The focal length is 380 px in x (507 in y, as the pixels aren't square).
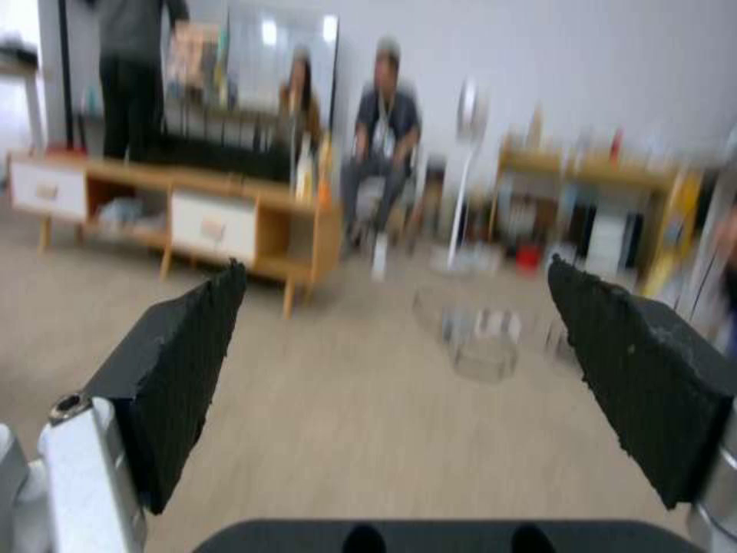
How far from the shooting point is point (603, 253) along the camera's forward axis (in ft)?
10.489

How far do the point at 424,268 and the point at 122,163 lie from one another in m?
2.090

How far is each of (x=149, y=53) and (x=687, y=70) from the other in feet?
15.140

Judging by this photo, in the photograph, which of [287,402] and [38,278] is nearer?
[287,402]

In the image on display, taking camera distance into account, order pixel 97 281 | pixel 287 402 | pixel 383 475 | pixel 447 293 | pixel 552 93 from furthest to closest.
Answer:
pixel 552 93 > pixel 447 293 > pixel 97 281 > pixel 287 402 > pixel 383 475

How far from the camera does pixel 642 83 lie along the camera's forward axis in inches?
144.47

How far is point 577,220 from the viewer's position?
3428 millimetres

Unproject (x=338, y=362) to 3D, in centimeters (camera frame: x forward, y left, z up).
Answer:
(135.8, 11.9, -23.9)

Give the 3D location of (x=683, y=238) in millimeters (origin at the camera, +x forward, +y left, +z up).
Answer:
(3180, -2662, 232)

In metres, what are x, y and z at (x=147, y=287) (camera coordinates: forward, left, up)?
(1.667, 1.007, -0.042)

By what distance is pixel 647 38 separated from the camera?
11.848 feet

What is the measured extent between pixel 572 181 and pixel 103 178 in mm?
3778

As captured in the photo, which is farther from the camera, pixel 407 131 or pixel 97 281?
pixel 407 131

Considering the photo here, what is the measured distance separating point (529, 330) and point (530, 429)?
80.7cm

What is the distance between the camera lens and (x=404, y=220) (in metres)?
3.981

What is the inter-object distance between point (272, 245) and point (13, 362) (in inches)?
36.60

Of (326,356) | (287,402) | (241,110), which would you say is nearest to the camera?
(287,402)

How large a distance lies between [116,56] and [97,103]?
1332 millimetres

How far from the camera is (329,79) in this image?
4263 mm

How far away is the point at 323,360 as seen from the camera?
135.3 centimetres

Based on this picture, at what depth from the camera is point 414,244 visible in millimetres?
3348

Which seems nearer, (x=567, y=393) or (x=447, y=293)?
(x=567, y=393)

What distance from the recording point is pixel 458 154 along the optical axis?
13.622 ft
